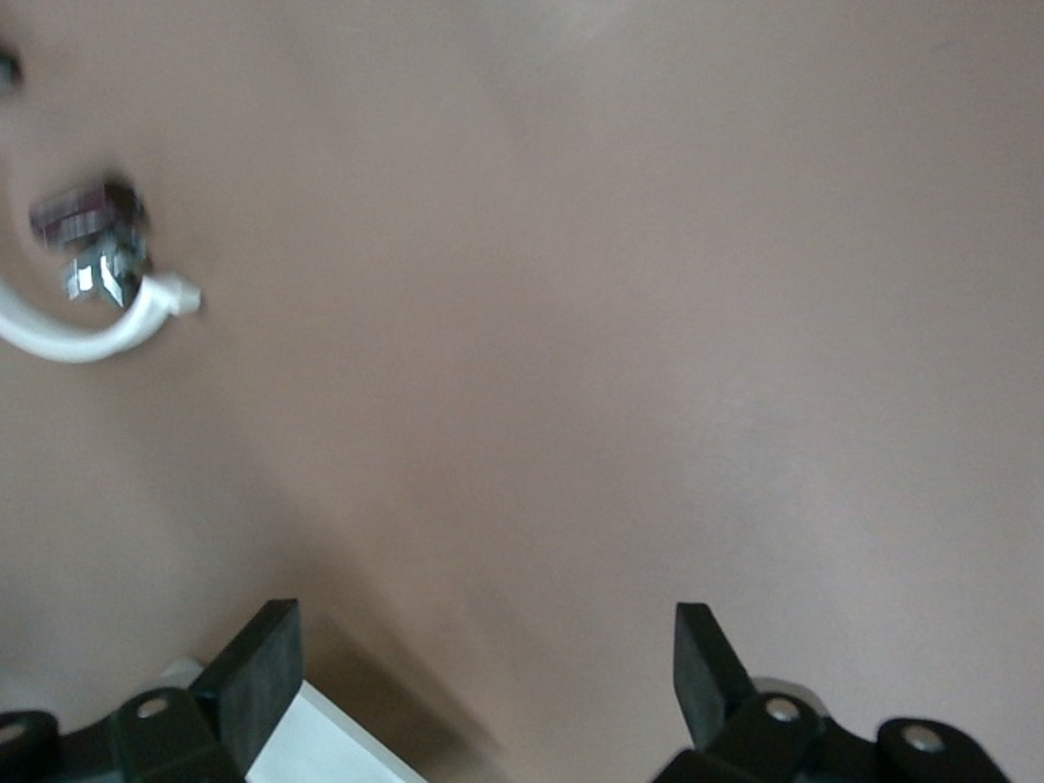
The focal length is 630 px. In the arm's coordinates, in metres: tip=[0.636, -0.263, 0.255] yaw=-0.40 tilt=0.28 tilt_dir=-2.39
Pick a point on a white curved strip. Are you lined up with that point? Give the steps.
White curved strip: pixel (168, 294)
Going straight down, the gripper lands at: (555, 360)
Error right in the picture ≈ -0.250 m
Error up in the picture ≈ 0.045 m
Picture right, in the arm's axes = (cos(yaw), sin(yaw)) = (cos(-0.40), sin(-0.40)) = (0.921, -0.389)
Picture up, in the arm's axes = (-sin(yaw), cos(yaw)) = (0.389, 0.921)
Move = error right · picture right + error up · picture up = -0.250 · (0.921, -0.389) + 0.045 · (0.389, 0.921) = (-0.213, 0.139) m
New position = tip + move = (0.636, -0.263) + (-0.213, 0.139) = (0.423, -0.124) m
Distance to move = √((-0.213)² + 0.139²) = 0.254 m
Lined up (within 0.02 m)? 0.254 ≥ 0.02, so no
